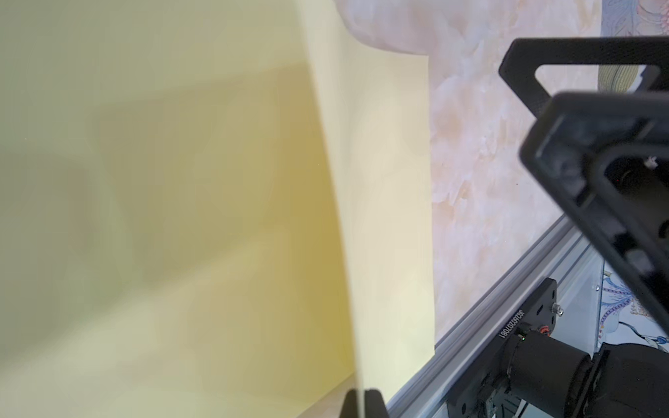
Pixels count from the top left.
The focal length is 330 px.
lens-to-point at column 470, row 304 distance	27.0 cm
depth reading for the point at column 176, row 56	12.5 cm
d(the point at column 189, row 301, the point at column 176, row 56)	8.6 cm
